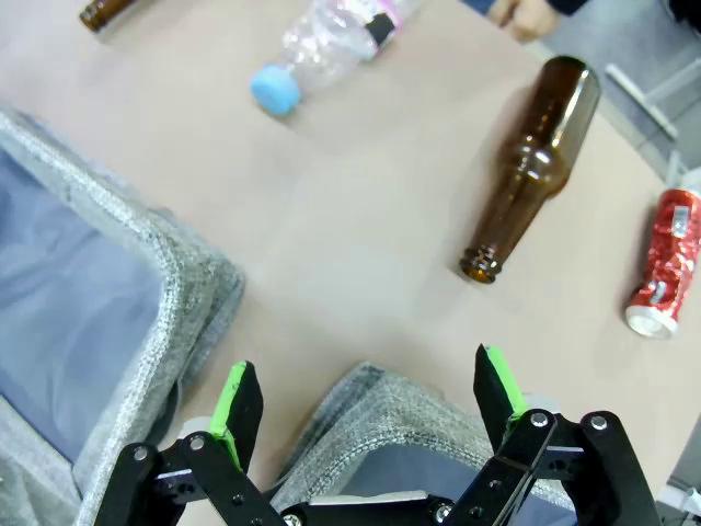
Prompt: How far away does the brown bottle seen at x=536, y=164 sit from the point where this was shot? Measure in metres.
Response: 0.231 metres

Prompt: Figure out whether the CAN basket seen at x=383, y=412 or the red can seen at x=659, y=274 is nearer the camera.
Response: the CAN basket

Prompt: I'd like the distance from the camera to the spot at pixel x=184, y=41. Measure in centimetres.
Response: 25.5 centimetres

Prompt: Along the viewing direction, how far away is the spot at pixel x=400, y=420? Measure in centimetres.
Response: 15.3 centimetres

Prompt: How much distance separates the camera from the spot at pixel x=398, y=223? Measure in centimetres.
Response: 26.1 centimetres

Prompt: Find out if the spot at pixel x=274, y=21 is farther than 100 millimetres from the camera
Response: yep

